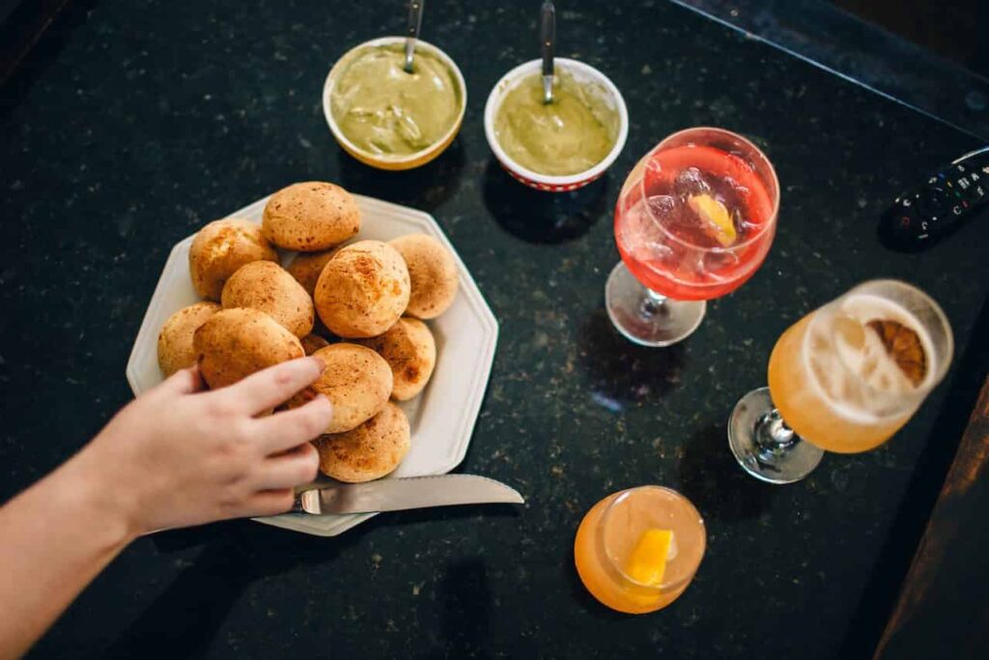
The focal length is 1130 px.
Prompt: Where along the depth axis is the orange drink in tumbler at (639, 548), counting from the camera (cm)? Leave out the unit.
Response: 69.0

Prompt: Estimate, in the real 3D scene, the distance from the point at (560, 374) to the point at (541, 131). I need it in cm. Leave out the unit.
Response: 16.9

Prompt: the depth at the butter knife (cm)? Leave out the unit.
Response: 71.5

